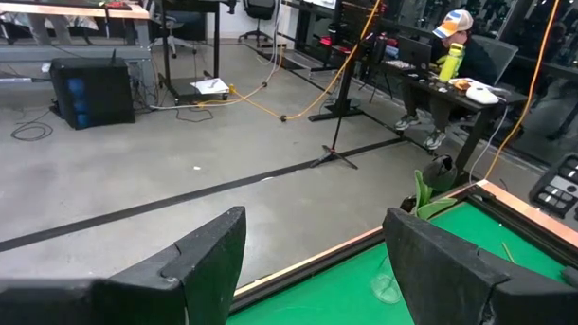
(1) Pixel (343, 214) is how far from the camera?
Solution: That's 2.008 m.
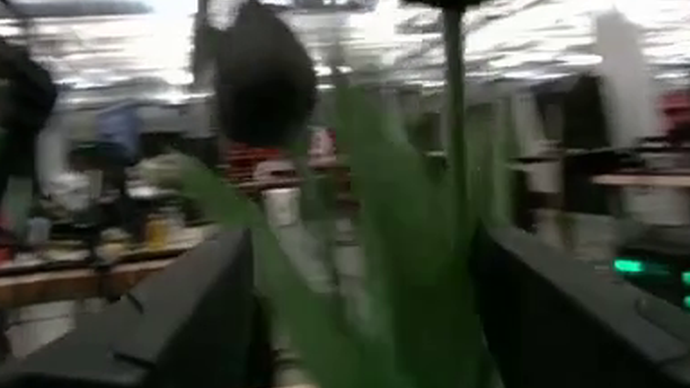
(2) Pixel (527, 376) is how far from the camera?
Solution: That's 0.090 m.
